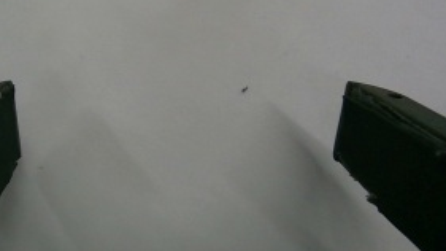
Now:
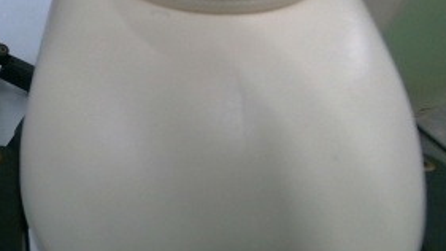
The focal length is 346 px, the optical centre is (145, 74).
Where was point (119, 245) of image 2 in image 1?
out of view
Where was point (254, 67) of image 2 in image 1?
out of view
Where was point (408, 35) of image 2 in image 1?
out of view
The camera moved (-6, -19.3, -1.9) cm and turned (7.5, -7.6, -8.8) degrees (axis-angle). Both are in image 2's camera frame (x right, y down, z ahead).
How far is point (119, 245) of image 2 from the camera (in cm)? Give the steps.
In image 1: out of view, so can't triangulate
Depth by eye ≈ 5.7 cm
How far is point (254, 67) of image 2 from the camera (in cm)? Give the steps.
In image 1: out of view, so can't triangulate
Depth by eye ≈ 6.3 cm
